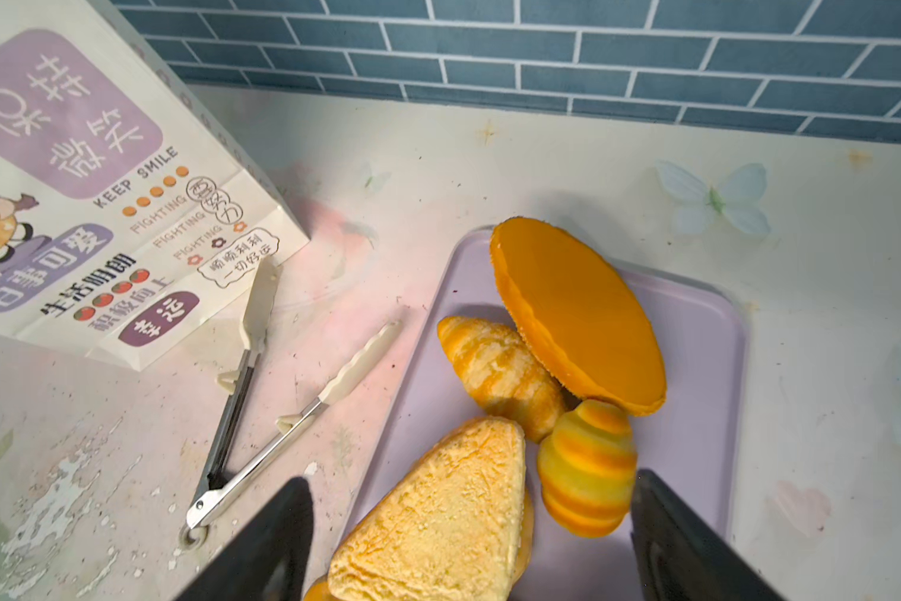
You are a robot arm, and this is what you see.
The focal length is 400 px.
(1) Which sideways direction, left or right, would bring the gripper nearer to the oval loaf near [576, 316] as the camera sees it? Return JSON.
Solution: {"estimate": "right"}
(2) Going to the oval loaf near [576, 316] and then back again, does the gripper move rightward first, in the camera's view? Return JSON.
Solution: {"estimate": "yes"}
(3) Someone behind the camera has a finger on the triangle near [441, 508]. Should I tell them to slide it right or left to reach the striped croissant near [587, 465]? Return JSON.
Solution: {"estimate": "right"}
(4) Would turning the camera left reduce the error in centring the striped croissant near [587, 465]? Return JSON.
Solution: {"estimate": "no"}
